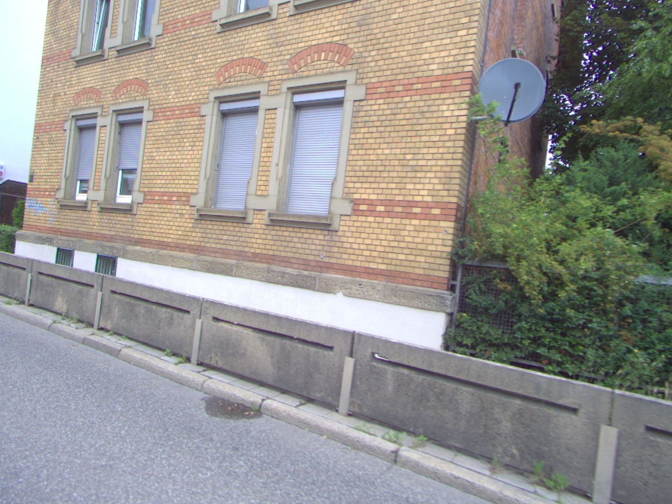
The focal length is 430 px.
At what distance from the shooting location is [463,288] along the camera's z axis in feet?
18.5

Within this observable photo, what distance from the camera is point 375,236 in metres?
6.01

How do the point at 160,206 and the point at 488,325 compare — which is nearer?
the point at 488,325

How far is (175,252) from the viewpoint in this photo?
7977 millimetres

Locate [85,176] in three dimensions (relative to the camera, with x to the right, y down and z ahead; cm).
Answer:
(-599, -172, 1010)

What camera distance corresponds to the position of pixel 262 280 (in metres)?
6.82

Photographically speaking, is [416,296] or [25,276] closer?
[416,296]

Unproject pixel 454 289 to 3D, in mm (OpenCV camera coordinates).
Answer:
(1582, 478, 5727)

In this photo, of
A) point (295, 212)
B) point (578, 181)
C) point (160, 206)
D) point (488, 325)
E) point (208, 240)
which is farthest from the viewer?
point (160, 206)

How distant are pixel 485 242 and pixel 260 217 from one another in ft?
11.5

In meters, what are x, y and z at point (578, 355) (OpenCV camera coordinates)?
(2.68, 1.10, 4.76)

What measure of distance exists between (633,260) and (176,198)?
7.22 metres

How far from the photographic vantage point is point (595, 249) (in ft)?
15.5

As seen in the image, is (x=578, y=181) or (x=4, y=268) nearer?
(x=578, y=181)

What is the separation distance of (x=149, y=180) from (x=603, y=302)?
7969 mm

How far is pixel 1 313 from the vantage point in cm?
697

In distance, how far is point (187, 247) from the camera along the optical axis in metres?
7.88

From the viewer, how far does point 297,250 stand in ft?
21.8

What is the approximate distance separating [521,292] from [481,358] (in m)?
0.94

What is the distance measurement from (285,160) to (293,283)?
77.5 inches

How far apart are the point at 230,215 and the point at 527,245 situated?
4.65 m

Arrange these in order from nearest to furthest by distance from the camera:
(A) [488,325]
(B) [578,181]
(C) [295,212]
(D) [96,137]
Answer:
(A) [488,325] < (B) [578,181] < (C) [295,212] < (D) [96,137]

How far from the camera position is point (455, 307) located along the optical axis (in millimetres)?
5464
